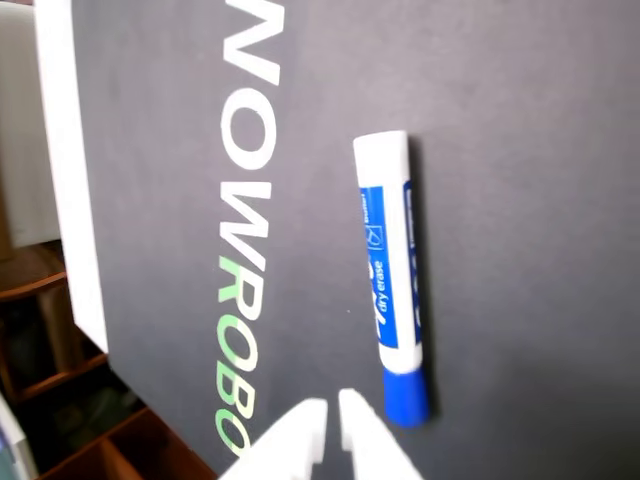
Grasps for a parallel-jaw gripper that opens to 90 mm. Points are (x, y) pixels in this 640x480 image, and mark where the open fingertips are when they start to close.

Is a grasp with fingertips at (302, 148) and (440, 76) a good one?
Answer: No

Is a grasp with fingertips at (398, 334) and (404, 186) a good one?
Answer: No

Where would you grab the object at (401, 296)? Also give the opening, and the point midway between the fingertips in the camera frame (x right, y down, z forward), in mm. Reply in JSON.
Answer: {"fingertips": [[359, 279], [450, 289]], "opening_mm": 38, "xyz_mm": [34, 16, 141]}

